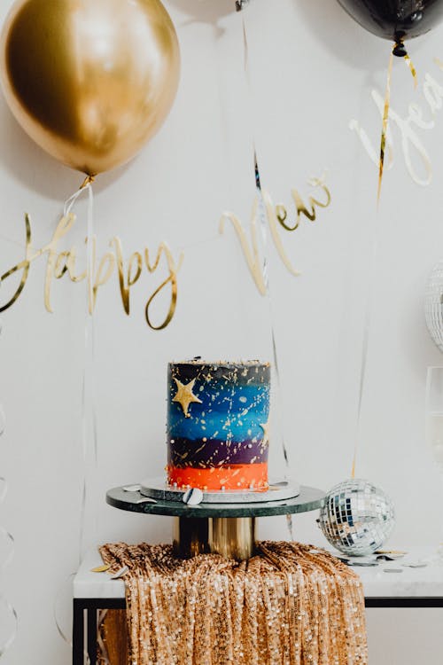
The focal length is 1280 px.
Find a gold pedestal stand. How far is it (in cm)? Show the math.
Position in the image: (214, 536)
Opposite edges: (174, 536), (254, 536)
Apparent span = 254 - 174 = 80 px
True span: about 11.1 cm
Distance from the camera = focal length * true span / apparent span = 1280 * 11.1 / 80 = 177.6 cm
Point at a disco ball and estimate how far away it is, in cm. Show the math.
Position in the image: (356, 517)
Opposite edges: (335, 486), (377, 548)
Apparent span = sqrt((377 - 335)^2 + (548 - 486)^2) = 75 px
True span: about 10.6 cm
Distance from the camera = focal length * true span / apparent span = 1280 * 10.6 / 75 = 180.9 cm
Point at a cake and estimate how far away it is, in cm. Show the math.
Position in the image: (218, 426)
Opposite edges: (218, 362), (218, 489)
Apparent span = 489 - 362 = 127 px
True span: about 17.4 cm
Distance from the camera = focal length * true span / apparent span = 1280 * 17.4 / 127 = 175.4 cm
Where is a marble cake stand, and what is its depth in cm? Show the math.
Position in the image: (214, 520)
Opposite edges: (106, 500), (319, 507)
Apparent span = sqrt((319 - 106)^2 + (507 - 500)^2) = 213 px
True span: about 29.1 cm
Distance from the camera = focal length * true span / apparent span = 1280 * 29.1 / 213 = 174.9 cm
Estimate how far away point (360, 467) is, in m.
2.034
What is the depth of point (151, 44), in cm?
187.6
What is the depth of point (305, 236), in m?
2.059
